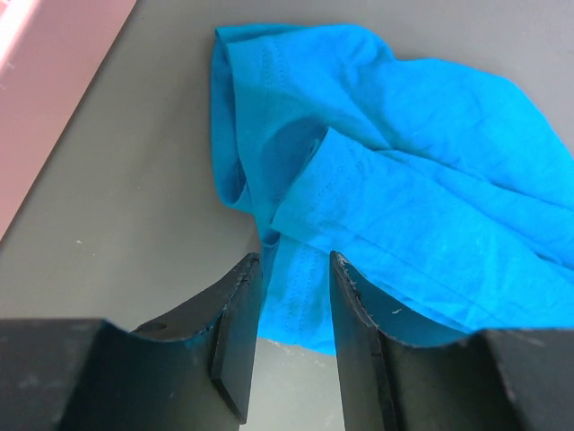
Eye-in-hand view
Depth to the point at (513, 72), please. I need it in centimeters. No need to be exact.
20 centimeters
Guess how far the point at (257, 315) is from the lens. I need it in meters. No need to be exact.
0.13 meters
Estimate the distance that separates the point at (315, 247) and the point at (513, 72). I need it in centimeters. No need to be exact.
16 centimeters
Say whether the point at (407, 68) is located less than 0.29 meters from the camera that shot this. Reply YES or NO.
YES
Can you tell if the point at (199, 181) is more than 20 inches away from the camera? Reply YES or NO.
NO
